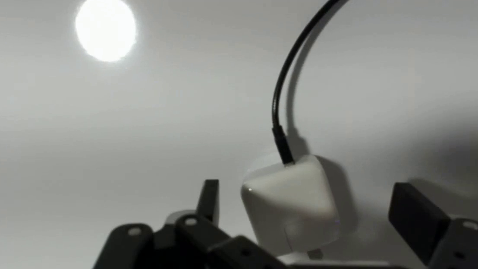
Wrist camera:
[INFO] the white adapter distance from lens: 165 mm
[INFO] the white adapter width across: 46 mm
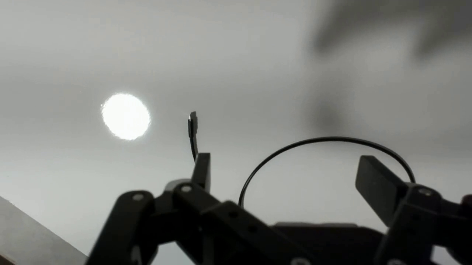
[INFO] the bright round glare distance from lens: 299 mm
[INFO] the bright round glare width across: 53 mm
